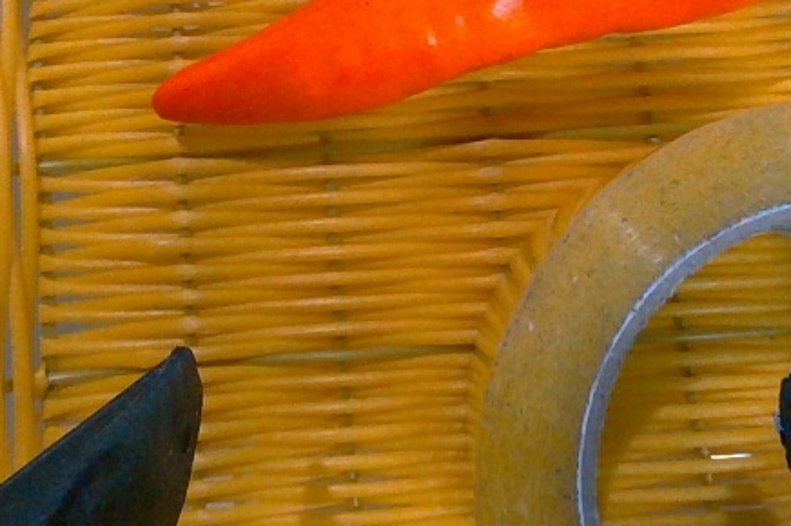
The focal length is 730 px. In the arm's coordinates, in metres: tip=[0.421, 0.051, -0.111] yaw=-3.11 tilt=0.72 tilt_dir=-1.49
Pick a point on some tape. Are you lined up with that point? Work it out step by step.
Tape: at (550, 358)
Where the gripper would land if lowered straight down: (480, 379)
Offset right in the image: about 0.009 m
Offset up in the image: about 0.004 m
Image right, in the arm's axes = (cos(yaw), sin(yaw)) = (cos(-3.11), sin(-3.11)) = (-1.000, -0.032)
Image up, in the arm's axes = (-sin(yaw), cos(yaw)) = (0.032, -1.000)
Move = offset right * image right + offset up * image up = 0.009 * (-1.000, -0.032) + 0.004 * (0.032, -1.000) = (-0.009, -0.004) m
New position = tip + move = (0.421, 0.051) + (-0.009, -0.004) = (0.412, 0.047) m
Distance to move = sqrt((-0.009)^2 + (-0.004)^2) = 0.010 m
Lined up (within 0.02 m)? 0.010 < 0.02, so yes
